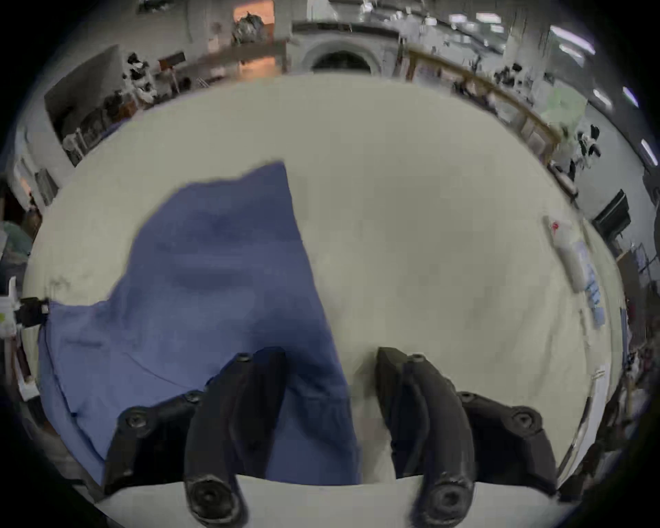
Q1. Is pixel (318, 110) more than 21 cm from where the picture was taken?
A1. Yes

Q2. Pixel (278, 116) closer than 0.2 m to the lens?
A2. No

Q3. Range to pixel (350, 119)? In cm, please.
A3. Approximately 27.0 cm

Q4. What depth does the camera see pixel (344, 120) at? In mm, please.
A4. Approximately 267 mm

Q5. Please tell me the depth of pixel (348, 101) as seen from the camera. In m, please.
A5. Approximately 0.296 m

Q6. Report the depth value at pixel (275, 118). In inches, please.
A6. Approximately 10.3 in

